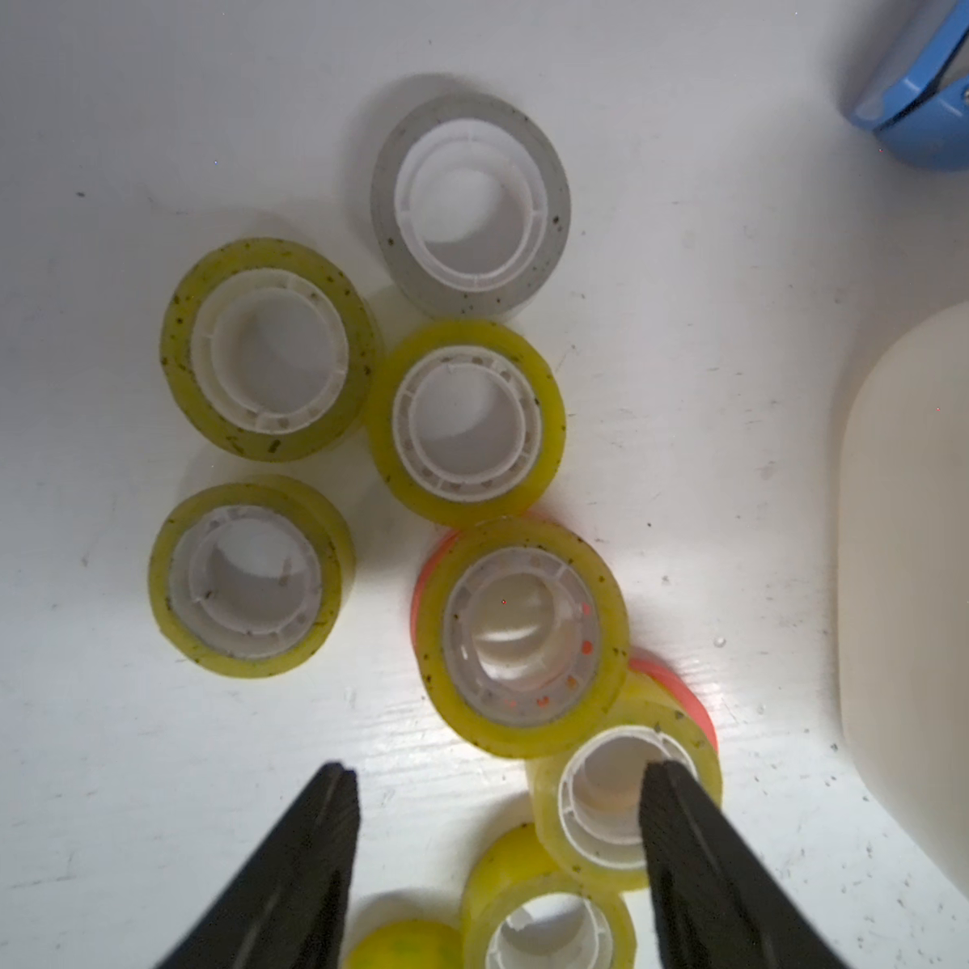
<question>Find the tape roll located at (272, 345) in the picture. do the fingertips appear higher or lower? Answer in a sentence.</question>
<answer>In the picture, the fingertips appear lower than the tape roll located at (272, 345).</answer>
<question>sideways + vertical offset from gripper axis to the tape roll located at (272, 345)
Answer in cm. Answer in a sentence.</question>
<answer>You'd move 6.0 centimeters left and 5.3 centimeters up.</answer>
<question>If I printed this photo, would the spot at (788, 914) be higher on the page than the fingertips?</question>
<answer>Nope.</answer>
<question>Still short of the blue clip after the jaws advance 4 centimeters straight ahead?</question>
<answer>yep</answer>
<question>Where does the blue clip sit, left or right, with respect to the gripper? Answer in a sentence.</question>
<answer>I'd say right.</answer>
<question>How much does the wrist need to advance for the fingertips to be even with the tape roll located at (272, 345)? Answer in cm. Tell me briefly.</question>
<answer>Something like 7.8 centimeters.</answer>
